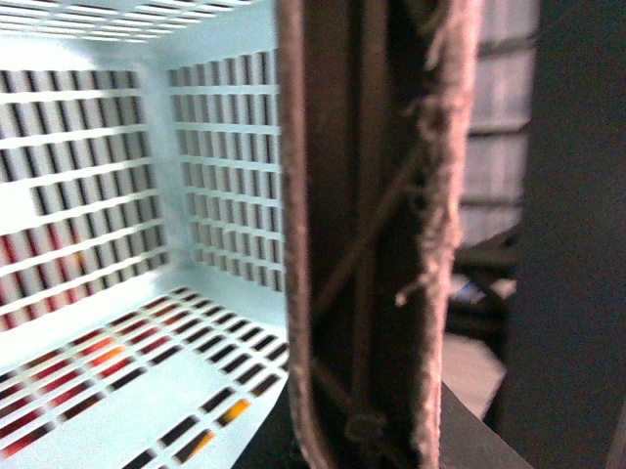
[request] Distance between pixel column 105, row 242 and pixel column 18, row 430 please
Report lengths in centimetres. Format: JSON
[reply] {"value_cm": 13.6}
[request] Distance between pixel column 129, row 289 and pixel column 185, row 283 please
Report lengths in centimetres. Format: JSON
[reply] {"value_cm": 4.6}
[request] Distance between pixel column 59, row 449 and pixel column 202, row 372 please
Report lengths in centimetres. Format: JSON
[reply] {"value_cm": 8.7}
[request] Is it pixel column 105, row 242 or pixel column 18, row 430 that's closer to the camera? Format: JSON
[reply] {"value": "pixel column 18, row 430"}
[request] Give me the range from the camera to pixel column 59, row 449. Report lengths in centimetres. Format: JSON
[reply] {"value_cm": 21.8}
